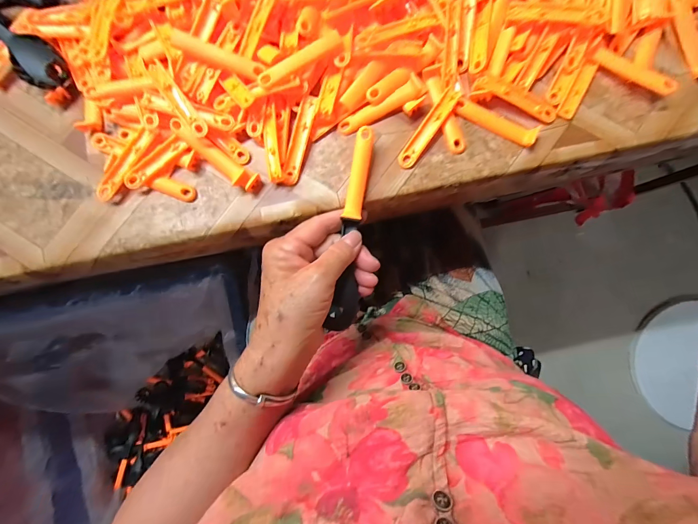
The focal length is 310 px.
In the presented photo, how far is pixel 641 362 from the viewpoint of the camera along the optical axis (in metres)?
0.96

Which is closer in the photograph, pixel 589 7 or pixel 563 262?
pixel 589 7

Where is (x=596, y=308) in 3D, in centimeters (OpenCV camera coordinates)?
(79.5, 14.9, 99.9)

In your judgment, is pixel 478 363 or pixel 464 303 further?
pixel 464 303

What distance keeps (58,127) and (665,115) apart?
54.0 centimetres

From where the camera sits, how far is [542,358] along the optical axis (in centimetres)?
101.6

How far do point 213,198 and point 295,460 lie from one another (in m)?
0.22

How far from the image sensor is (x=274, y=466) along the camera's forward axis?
0.20m

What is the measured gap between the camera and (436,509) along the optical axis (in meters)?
0.18

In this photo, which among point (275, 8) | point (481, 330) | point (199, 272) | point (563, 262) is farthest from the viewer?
point (563, 262)

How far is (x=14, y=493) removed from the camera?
0.63m

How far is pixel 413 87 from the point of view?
0.871 feet

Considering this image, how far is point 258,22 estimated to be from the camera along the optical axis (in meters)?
0.25

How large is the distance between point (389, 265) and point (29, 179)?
0.41 m

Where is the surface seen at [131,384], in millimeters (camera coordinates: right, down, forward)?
(-577, 325, 825)

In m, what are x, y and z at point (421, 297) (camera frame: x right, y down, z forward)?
(0.097, 0.047, 0.416)

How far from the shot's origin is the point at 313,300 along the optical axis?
0.22m

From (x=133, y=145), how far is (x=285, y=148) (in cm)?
13.0

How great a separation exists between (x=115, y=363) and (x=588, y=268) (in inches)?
53.94

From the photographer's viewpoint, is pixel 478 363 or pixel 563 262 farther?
pixel 563 262

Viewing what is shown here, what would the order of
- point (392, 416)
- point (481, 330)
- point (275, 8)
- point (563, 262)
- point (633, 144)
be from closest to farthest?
point (392, 416) → point (275, 8) → point (633, 144) → point (481, 330) → point (563, 262)

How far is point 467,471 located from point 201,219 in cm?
27.8

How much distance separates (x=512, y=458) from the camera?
0.659 ft
